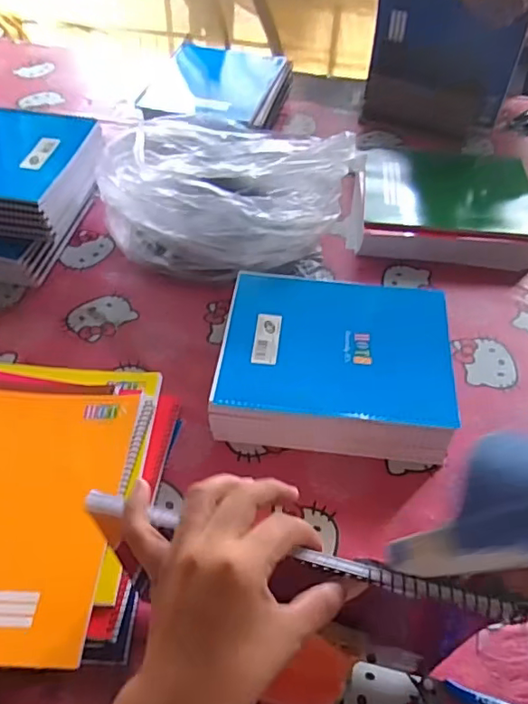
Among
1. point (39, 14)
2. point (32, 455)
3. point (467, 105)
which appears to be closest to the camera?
point (32, 455)

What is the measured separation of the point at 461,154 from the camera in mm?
1062

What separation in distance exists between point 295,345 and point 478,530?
384mm

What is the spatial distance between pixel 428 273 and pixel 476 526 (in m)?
0.585

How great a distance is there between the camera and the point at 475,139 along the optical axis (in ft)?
3.404

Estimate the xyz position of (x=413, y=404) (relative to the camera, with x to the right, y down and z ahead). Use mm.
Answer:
(154, 54, 556)

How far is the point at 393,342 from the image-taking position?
60.5 centimetres

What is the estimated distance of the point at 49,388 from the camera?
573mm

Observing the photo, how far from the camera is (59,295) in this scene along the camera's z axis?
735 millimetres

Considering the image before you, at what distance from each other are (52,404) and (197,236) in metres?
0.279

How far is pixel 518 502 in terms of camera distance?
227 millimetres

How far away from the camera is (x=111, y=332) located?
694mm

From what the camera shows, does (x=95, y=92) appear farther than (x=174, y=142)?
Yes

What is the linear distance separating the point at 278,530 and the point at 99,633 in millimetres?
238

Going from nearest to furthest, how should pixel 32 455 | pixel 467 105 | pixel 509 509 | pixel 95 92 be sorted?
pixel 509 509
pixel 32 455
pixel 467 105
pixel 95 92

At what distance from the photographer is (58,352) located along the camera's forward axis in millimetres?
667

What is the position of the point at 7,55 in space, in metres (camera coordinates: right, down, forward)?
(-0.552, -0.636, 1.222)

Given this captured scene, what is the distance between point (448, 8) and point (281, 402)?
783mm

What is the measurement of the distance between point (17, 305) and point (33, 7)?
1.543 meters

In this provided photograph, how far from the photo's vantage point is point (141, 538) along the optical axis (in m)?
0.290

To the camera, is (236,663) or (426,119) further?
(426,119)

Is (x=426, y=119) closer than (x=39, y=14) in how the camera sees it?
Yes

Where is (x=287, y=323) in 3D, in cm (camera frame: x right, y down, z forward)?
(2.6, -3.1, 62.6)
